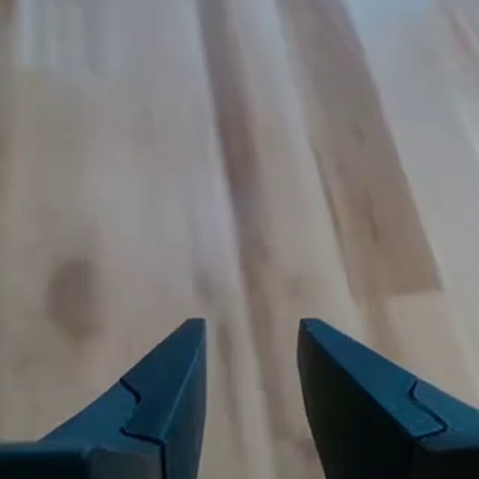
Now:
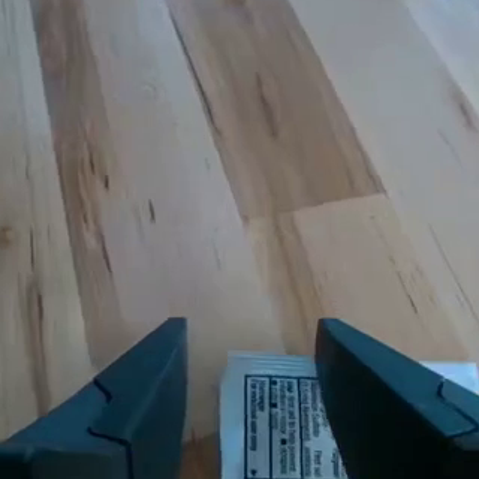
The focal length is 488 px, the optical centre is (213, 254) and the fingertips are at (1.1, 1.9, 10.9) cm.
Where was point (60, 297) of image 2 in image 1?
[242, 338]
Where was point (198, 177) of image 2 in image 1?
[325, 256]
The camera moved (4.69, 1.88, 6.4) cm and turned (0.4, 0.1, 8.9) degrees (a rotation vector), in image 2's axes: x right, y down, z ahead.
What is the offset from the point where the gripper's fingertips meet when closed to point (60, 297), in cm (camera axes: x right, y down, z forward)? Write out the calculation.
Match in image 1: (242, 338)
Lens distortion: small
With the camera's turn undone = (242, 338) rotated by (-0.4, -0.1, -8.9) degrees = (254, 336)
Shift in x = 254 - 60 = 194 px
Pixels from centre = 254 - 213 = 41 px
Depth = (focal length · move right - pixels from centre · move ahead) / shift = (488 · 4.69 - 41 · 6.4) / 194 = (2288.72 - 262.4) / 194 = 2026.32 / 194 = 10.4 cm
Right of the camera = (x - centre x) · depth / focal length = (60 - 213) · 10.4 / 488 = -3.3 cm
Down from the camera = (y - centre y) · depth / focal length = (297 - 254) · 10.4 / 488 = 0.9 cm
Offset = (right, down, depth) - fingertips = (-3.3, 0.9, 10.4) - (1.1, 1.9, 10.9) = (-4.4, -1.0, -0.5) cm
Between the fingers? maybe
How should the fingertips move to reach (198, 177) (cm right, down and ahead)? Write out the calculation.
Match in image 1: (325, 256)
Lens distortion: small
With the camera's turn undone = (325, 256) rotated by (-0.4, -0.1, -8.9) degrees = (323, 242)
Shift in x = 323 - 198 = 125 px
Pixels from centre = 323 - 213 = 110 px
Depth = (focal length · move right - pixels from centre · move ahead) / shift = (488 · 4.69 - 110 · 6.4) / 125 = (2288.72 - 704) / 125 = 1584.72 / 125 = 12.7 cm
Right of the camera = (x - centre x) · depth / focal length = (198 - 213) · 12.7 / 488 = -0.4 cm
Down from the camera = (y - centre y) · depth / focal length = (177 - 254) · 12.7 / 488 = -2.0 cm
Offset = (right, down, depth) - fingertips = (-0.4, -2.0, 12.7) - (1.1, 1.9, 10.9) = (-1.5, -3.9, 1.8) cm
Between the fingers? no
